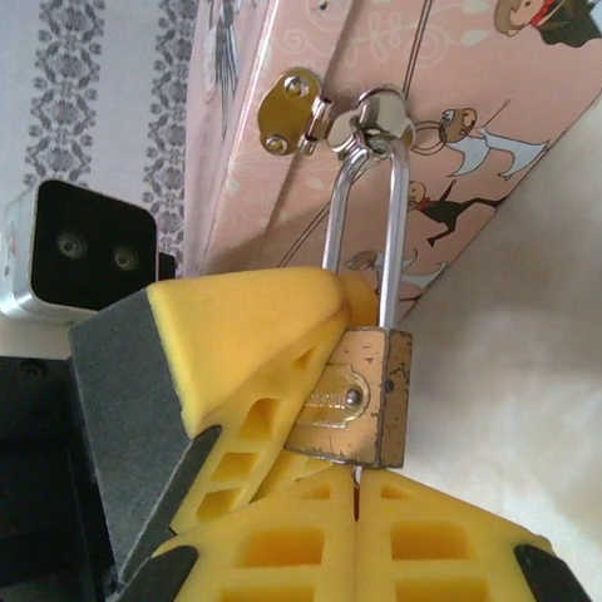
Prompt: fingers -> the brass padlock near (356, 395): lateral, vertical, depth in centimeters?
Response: Right 0.1 centimeters, up 1.6 centimeters, forward 0.8 centimeters.

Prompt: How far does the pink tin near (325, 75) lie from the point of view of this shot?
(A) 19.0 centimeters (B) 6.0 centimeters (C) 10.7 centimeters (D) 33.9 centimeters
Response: C

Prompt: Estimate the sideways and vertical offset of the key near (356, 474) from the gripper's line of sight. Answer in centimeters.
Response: Right 0.1 centimeters, up 0.8 centimeters.

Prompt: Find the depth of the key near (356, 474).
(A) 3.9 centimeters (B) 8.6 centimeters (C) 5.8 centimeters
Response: B

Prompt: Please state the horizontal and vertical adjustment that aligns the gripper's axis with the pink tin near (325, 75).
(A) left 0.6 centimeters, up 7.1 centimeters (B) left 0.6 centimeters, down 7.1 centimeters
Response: A

